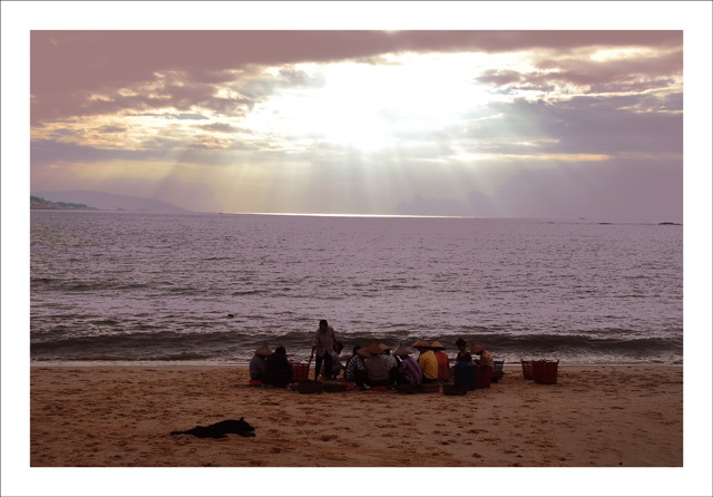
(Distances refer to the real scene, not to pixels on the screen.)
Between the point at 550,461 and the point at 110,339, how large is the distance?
19.2 m

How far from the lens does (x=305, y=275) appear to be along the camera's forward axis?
58062 mm

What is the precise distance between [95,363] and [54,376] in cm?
395

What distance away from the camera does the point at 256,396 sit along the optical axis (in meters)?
14.9

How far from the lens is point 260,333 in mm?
27156

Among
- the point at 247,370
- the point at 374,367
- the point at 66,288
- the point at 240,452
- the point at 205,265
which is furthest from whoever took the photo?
the point at 205,265

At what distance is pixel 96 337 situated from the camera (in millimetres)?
25016

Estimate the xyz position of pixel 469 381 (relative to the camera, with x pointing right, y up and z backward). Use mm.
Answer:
(2718, -3200, -15664)

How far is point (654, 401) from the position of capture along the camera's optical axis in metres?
14.5

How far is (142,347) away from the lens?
23875mm

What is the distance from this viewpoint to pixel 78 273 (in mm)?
53500

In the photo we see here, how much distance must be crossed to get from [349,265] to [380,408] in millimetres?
57962

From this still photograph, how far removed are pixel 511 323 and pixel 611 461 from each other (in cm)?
2085

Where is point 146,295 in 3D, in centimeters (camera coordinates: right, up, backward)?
(-1291, -291, -4006)

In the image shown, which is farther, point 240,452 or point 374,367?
point 374,367

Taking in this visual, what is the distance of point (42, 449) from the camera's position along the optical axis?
10227 millimetres

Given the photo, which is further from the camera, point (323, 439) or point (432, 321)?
point (432, 321)

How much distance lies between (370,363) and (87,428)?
6608 mm

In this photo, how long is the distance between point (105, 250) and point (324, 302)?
4878cm

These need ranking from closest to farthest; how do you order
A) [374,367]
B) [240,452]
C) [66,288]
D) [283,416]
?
[240,452] < [283,416] < [374,367] < [66,288]

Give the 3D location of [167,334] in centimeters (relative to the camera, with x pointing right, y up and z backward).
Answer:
(-753, -344, -2600)

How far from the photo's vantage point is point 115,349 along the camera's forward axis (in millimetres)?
23516

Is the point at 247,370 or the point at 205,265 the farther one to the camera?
the point at 205,265
